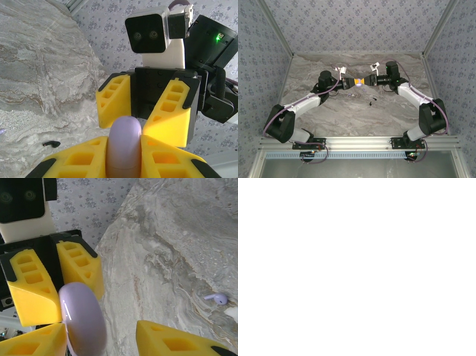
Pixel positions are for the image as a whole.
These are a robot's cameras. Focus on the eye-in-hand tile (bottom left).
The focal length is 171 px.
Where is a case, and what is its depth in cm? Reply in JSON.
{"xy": [83, 321], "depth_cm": 8.6}
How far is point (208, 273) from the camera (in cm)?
28.2
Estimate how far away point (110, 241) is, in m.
0.624
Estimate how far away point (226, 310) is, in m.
0.240
